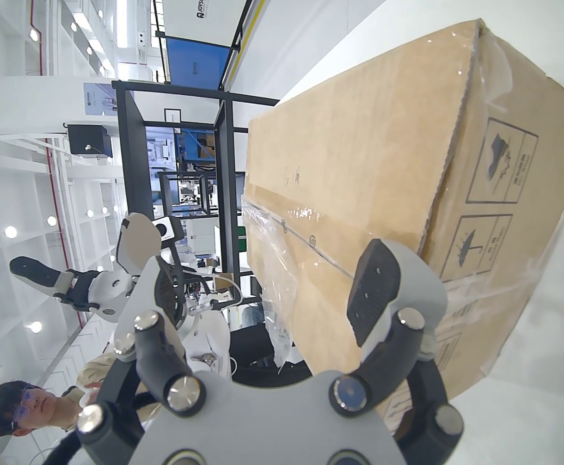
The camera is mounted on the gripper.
Q: hey which is further back, the point at (401, 3) or the point at (347, 180)
A: the point at (401, 3)
Q: In the actual world, the point at (130, 224) is how far from the point at (358, 102)?
A: 19.9 centimetres
Q: Compare the point at (130, 224) with the point at (132, 188): which one is closer to the camera?
A: the point at (130, 224)
Q: If I'm looking through this camera, how far away is the point at (345, 293)?
A: 14.6 centimetres
Q: is the point at (358, 102) closer than 7 centimetres to the camera
True or false?
A: false
Q: Along the viewing direction, how far away is the point at (272, 264)?
A: 26.2 centimetres
